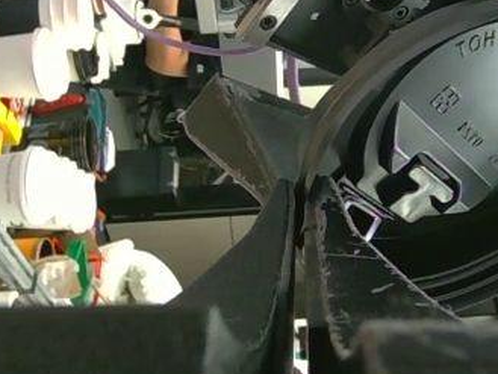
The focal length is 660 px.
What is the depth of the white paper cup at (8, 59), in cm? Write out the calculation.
Real size ≈ 7.2 cm
Opposite edges: (8, 37), (8, 96)
Apparent size = 96 - 37 = 59 px
Distance from the camera = focal length × real size / apparent size = 660 × 7.2 / 59 = 80.5 cm
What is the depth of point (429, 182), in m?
0.172
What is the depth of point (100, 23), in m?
0.936
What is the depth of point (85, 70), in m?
0.914
